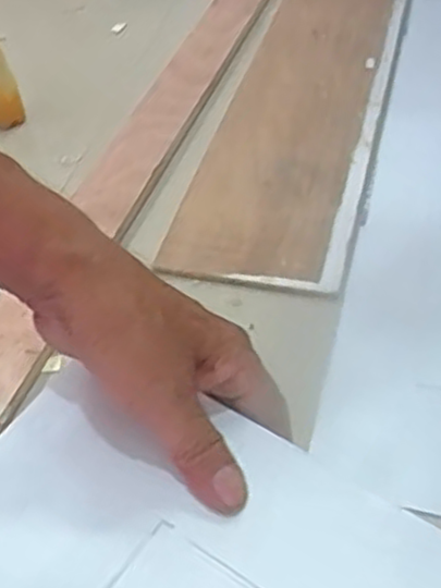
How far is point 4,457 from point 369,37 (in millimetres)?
924

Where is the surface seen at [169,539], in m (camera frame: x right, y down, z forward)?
(-0.021, 0.101, 0.342)

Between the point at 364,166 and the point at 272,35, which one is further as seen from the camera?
the point at 272,35

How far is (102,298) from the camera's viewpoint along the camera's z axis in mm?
327

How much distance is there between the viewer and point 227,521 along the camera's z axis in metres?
0.342

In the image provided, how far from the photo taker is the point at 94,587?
33.5cm

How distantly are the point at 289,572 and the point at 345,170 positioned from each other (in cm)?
63.5

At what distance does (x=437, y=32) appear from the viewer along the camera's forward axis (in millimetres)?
1105

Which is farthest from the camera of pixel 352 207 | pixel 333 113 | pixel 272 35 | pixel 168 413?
pixel 272 35

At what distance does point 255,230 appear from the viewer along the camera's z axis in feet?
2.764

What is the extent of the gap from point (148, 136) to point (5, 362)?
374mm

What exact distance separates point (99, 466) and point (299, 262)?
46.9cm

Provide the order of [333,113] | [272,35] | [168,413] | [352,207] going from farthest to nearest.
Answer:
[272,35] → [333,113] → [352,207] → [168,413]

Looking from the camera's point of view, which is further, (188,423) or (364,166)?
(364,166)

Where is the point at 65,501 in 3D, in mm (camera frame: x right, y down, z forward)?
(-68, 89, 358)

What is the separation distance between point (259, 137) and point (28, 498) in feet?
2.209

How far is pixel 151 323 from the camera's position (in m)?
0.333

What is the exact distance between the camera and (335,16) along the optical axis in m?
1.188

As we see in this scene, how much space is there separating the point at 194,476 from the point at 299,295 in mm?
467

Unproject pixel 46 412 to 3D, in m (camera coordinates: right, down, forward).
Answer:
(-0.085, 0.056, 0.389)

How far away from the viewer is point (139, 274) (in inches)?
13.57

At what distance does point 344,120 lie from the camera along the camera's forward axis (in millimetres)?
971

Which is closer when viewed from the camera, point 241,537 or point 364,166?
point 241,537
